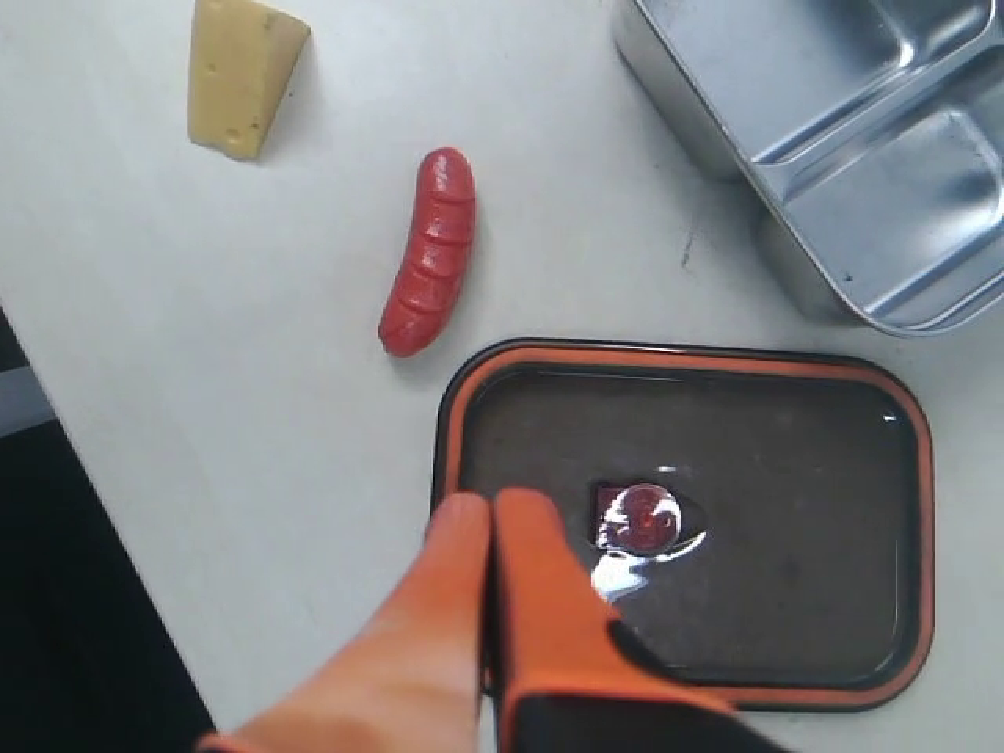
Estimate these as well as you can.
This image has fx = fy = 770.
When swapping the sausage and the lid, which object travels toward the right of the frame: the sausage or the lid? the sausage
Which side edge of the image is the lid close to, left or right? right
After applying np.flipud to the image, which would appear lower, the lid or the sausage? the sausage
